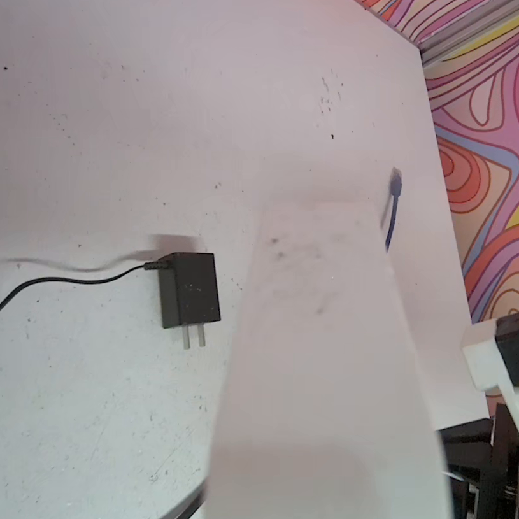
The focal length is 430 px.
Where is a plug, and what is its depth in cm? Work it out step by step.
Position in the image: (183, 270)
Edges: (179, 252), (189, 347)
Apparent size = √((189 − 179)² + (347 − 252)²) = 96 px
True size ≈ 6.9 cm
Distance = focal length × true size / apparent size = 430 × 6.9 / 96 = 30.9 cm
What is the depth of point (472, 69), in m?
0.783
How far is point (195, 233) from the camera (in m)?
0.348
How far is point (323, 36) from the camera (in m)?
0.546
